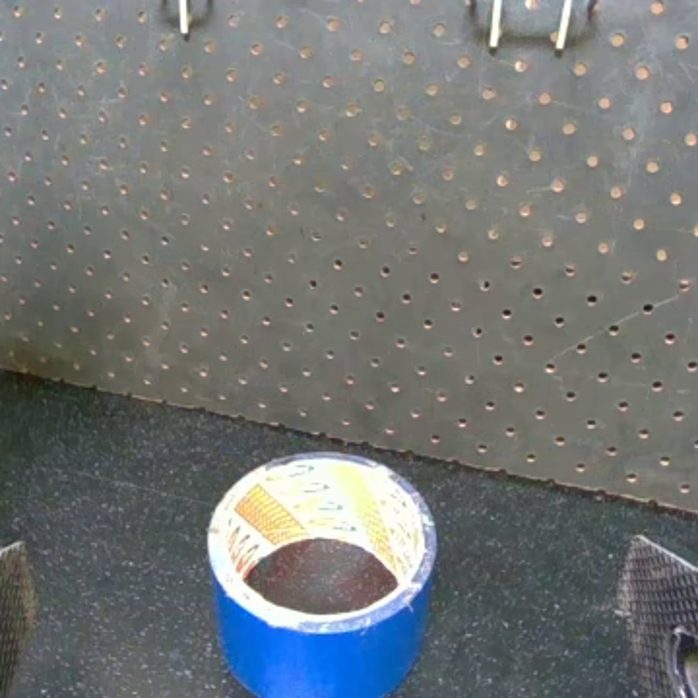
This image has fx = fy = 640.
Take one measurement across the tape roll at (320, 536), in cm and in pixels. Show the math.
True size: about 7.8 cm
Edge pixels: (214, 574), (431, 574)
Size in pixels = 431 - 214 = 217 px
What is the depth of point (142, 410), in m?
0.398
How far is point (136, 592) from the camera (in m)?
0.279
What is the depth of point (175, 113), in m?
0.341
